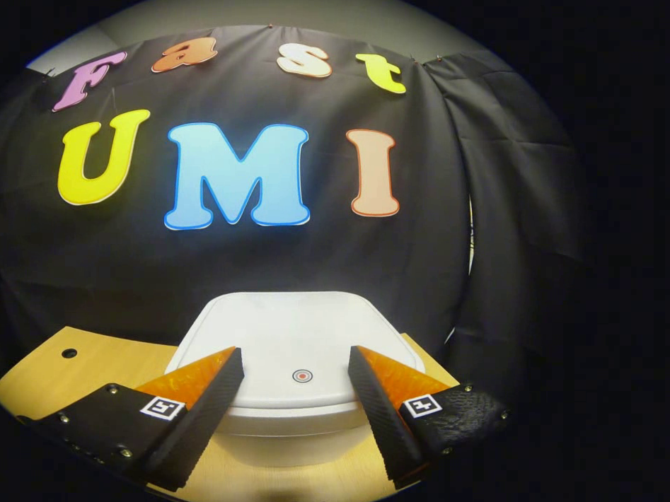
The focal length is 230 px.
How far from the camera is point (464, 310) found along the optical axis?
0.686 meters

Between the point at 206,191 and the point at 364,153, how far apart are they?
0.442 metres

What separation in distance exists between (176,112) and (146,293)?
0.541 meters

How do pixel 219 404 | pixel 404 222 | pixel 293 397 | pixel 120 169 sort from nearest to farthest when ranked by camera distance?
pixel 219 404
pixel 293 397
pixel 120 169
pixel 404 222

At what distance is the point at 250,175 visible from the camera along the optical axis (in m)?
0.481

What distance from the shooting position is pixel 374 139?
1.969 ft

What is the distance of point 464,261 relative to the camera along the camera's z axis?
704 mm

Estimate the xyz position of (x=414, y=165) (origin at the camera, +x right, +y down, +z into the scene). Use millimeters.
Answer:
(270, -310, 653)

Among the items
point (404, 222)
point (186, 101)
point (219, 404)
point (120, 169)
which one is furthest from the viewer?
point (404, 222)

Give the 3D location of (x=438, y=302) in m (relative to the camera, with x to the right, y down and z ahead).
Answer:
(0.373, 0.202, 0.720)

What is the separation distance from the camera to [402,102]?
62.0cm

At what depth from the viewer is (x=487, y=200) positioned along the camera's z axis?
625 millimetres

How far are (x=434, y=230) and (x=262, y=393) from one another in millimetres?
706

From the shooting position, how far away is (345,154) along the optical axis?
575mm

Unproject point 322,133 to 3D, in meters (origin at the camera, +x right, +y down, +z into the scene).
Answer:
(-0.022, -0.366, 0.543)

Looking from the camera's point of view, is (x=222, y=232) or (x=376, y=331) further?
(x=222, y=232)

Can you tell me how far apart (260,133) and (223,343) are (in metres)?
0.547

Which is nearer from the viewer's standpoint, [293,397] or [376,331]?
[293,397]

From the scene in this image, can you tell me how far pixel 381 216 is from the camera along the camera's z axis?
2.091 ft

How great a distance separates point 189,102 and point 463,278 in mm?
1051

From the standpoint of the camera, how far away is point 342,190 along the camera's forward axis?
0.584 meters

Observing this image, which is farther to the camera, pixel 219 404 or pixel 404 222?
pixel 404 222

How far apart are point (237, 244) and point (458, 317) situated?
2.547ft
